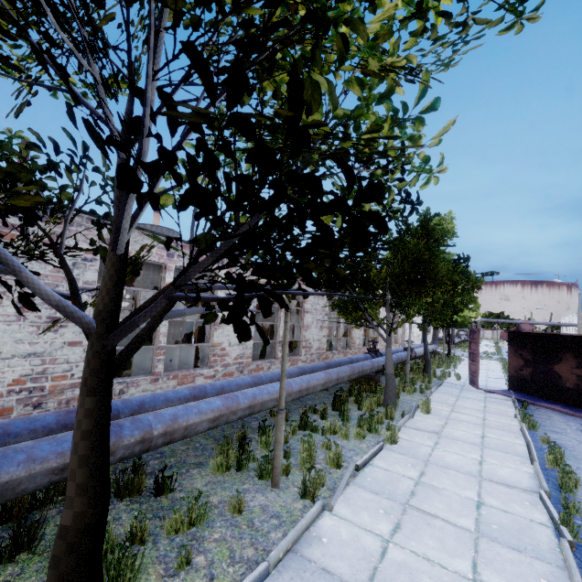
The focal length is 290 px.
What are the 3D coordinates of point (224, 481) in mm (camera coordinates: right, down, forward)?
(-1188, 3421, 5250)

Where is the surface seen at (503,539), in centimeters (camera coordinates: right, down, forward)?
(312, 364, 429)

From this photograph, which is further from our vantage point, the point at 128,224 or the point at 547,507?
the point at 547,507

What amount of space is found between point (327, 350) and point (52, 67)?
17.0m

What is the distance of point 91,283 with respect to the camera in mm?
6778

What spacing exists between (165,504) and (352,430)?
463 cm

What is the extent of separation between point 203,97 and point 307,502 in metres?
5.71

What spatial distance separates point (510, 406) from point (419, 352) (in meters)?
9.69

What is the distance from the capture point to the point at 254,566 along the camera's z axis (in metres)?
3.53

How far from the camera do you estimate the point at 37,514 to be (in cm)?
413

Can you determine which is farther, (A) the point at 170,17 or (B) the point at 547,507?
(B) the point at 547,507

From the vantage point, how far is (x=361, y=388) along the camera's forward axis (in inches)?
447

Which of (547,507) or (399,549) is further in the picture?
(547,507)

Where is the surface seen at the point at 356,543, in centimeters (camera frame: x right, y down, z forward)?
(90, 346, 402)

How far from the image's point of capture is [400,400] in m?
11.8

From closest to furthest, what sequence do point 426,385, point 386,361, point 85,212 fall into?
1. point 85,212
2. point 386,361
3. point 426,385

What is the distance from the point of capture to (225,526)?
415 centimetres

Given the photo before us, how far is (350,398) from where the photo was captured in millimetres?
11507

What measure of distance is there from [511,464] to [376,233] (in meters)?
6.90

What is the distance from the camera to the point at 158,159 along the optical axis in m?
1.89

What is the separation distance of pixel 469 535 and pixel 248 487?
3.49m

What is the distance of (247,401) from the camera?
6320 mm

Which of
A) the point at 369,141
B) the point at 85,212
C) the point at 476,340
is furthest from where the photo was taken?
the point at 476,340
